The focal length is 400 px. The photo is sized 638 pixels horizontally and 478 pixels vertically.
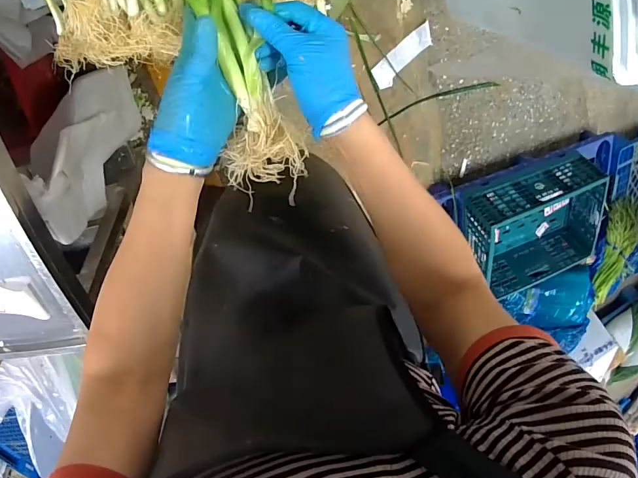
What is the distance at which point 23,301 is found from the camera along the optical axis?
1.674 ft

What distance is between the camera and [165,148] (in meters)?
0.33

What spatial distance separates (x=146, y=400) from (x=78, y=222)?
1.666 ft

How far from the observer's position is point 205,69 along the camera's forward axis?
311 millimetres

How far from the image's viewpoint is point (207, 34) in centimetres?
29.0

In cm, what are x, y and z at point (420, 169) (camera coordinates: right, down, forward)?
(40.6, -26.2, 153.5)

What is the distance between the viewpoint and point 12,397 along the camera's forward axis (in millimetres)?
659

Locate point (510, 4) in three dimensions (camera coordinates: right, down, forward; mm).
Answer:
(762, -810, 1177)

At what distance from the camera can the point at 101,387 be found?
293mm

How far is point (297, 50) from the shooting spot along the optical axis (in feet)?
1.06

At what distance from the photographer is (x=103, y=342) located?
0.31 meters

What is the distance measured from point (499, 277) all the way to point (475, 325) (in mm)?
1519

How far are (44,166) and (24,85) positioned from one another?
0.667ft

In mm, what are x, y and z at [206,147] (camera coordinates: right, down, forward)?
(-100, -82, 345)

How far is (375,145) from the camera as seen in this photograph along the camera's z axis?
0.35 metres

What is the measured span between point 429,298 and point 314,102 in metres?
0.21
